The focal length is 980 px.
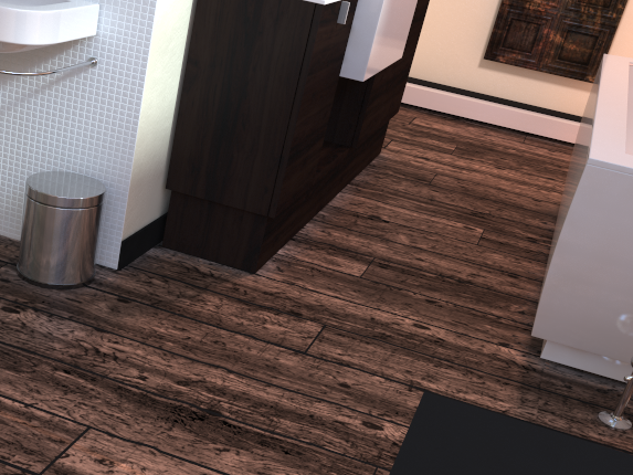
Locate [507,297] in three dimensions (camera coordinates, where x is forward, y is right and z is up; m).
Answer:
(3.27, 0.63, -0.20)

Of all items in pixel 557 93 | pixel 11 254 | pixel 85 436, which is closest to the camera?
pixel 85 436

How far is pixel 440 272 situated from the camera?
11.1ft

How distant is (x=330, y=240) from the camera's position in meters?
3.46

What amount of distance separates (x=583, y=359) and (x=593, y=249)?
41 centimetres

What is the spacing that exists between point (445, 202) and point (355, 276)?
1079 millimetres

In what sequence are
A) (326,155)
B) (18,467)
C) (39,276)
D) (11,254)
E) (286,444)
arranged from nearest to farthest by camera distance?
(18,467), (286,444), (39,276), (11,254), (326,155)

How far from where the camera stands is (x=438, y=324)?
296 cm

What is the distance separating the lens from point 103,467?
1969mm

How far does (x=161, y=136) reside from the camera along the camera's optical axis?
289 centimetres

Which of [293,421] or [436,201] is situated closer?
[293,421]

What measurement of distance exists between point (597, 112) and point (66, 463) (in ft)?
6.19

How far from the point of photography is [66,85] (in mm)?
2716

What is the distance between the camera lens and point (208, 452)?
2.10m

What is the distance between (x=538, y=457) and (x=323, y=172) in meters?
2.77

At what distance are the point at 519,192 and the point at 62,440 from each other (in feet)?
9.65

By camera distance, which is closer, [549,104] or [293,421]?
[293,421]

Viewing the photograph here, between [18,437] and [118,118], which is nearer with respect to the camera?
[18,437]

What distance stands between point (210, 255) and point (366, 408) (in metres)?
0.88

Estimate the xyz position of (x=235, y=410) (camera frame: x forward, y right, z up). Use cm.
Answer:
(228, -19, -41)

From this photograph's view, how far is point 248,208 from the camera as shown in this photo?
2.96 metres

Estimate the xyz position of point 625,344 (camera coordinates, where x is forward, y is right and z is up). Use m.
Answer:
(2.69, 0.83, -0.29)

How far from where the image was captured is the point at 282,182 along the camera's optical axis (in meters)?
2.90
